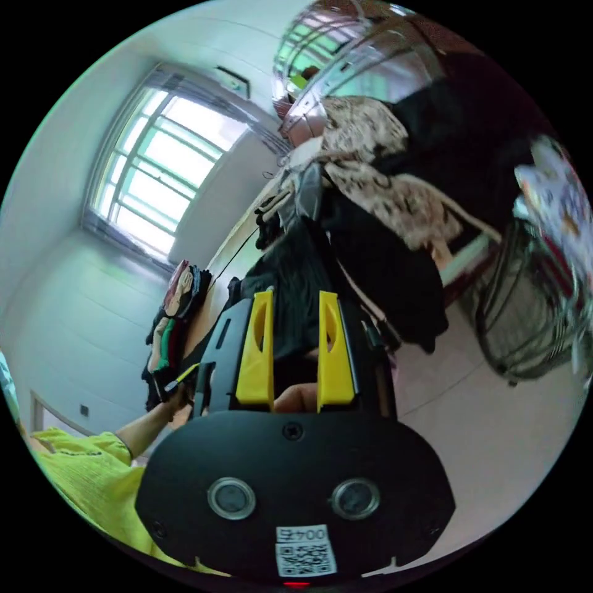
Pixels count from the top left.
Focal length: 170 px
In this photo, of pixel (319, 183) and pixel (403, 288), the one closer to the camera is pixel (403, 288).
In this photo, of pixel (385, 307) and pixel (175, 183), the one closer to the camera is pixel (385, 307).
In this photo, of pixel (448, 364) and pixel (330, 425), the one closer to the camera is pixel (330, 425).
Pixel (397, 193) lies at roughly 24.6 cm from the camera.
